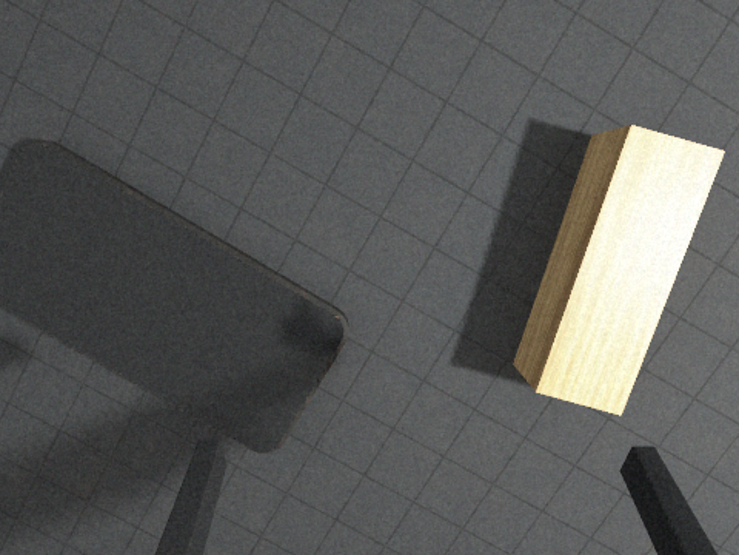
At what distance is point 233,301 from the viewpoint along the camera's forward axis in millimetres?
198

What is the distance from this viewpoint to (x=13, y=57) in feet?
0.63

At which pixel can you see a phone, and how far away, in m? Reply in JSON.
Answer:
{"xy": [154, 296], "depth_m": 0.198}

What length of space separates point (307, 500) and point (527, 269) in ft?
0.45

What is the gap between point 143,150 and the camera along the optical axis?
0.645ft

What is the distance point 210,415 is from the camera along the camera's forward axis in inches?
8.12

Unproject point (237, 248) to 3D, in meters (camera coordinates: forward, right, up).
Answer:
(0.201, -0.053, 0.011)

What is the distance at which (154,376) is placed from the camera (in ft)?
0.67

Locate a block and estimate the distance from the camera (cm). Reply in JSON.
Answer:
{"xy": [615, 264], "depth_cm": 17.3}

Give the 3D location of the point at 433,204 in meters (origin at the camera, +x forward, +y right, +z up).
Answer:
(0.199, 0.025, 0.029)

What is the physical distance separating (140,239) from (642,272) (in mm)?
185

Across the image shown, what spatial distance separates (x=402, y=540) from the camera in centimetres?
22.4

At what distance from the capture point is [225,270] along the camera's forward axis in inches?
7.72

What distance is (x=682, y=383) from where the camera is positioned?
211mm

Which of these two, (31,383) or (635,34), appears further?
(31,383)

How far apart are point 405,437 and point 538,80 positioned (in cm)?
15.3

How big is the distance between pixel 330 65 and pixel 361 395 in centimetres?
13.4
